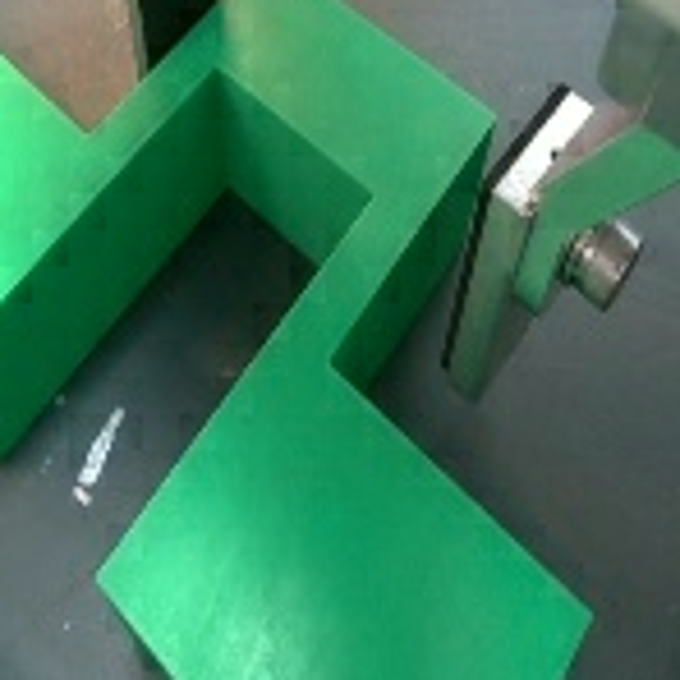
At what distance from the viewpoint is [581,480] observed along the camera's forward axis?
0.487 feet

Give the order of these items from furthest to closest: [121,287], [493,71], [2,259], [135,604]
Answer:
[493,71], [121,287], [2,259], [135,604]

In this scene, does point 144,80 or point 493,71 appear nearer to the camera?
point 144,80

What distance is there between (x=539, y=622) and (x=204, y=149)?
0.104 m

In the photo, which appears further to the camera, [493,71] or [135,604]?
[493,71]

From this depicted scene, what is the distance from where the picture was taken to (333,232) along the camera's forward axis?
0.157 m

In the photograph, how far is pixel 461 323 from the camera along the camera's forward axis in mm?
132

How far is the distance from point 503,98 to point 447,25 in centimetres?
2.4

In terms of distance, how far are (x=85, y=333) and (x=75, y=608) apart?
1.68 inches

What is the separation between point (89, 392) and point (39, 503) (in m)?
0.020

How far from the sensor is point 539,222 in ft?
0.366

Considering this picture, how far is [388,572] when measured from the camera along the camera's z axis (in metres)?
0.115

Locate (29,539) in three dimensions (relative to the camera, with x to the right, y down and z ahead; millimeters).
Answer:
(-62, 30, 138)

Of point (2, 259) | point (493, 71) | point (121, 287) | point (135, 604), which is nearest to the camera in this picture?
point (135, 604)

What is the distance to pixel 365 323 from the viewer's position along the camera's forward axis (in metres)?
0.137

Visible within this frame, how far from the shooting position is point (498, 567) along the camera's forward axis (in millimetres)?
112

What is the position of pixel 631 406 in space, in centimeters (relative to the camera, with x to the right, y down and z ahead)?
(6.1, 1.0, 15.6)

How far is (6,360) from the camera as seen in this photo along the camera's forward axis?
13.0 centimetres

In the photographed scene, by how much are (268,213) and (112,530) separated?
0.209 ft

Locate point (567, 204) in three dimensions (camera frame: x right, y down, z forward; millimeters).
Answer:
(33, -15, 107)

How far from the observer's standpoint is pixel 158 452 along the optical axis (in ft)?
0.479

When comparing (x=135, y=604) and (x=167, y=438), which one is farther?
(x=167, y=438)

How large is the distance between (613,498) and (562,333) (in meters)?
0.029
